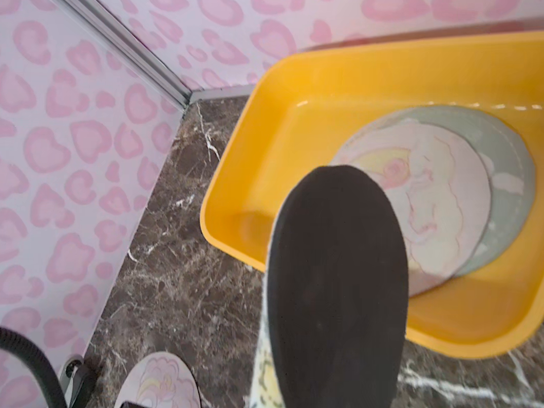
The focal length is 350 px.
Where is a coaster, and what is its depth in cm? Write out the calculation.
Position in the image: (420, 161)
Endpoints: (381, 118), (466, 262)
Span in pixels = sqrt((466 - 381)**2 + (262 - 118)**2) = 167 px
True span ~ 17.5 cm
Distance from the camera = focal length * true span / span in pixels = 350 * 17.5 / 167 = 36.7 cm
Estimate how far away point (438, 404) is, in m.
0.290
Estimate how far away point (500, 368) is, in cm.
27.4
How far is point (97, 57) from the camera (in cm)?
61.7
